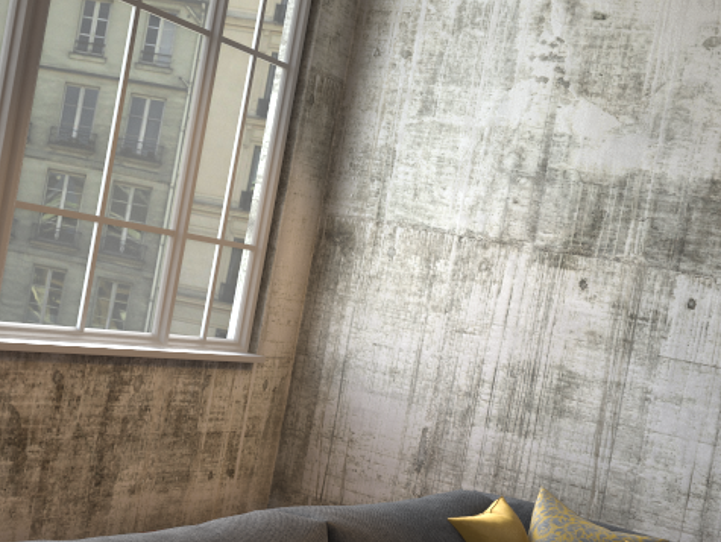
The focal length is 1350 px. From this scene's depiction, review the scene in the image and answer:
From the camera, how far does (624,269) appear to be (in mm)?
7121

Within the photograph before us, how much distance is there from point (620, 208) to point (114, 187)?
104 inches

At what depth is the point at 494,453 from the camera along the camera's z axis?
7387mm

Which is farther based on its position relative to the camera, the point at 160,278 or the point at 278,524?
the point at 160,278

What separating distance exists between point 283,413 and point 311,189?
4.44 ft

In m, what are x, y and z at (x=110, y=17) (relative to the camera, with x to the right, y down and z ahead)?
(-1.16, -1.17, 6.32)

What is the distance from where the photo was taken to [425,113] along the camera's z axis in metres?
7.78

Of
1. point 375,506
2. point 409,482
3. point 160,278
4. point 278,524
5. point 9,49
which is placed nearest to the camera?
point 278,524

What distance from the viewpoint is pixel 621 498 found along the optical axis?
23.0 ft

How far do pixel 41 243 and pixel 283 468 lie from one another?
8.16 ft

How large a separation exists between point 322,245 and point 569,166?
159 centimetres

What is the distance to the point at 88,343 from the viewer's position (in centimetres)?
646

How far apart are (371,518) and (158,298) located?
317 cm

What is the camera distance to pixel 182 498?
7.30 metres

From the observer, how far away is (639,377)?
7029mm

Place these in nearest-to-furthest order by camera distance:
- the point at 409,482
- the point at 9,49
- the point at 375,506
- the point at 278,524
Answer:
the point at 278,524 < the point at 375,506 < the point at 9,49 < the point at 409,482

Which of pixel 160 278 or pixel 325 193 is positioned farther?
pixel 325 193

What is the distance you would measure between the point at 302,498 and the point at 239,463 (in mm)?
483

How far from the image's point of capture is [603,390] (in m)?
7.12

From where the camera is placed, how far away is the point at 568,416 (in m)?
7.20

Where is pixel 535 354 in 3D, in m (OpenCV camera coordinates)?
(0.95, 0.46, 7.32)

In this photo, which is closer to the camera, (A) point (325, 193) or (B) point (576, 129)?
(B) point (576, 129)

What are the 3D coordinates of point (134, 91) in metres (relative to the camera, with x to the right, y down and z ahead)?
(-1.09, -0.86, 6.55)
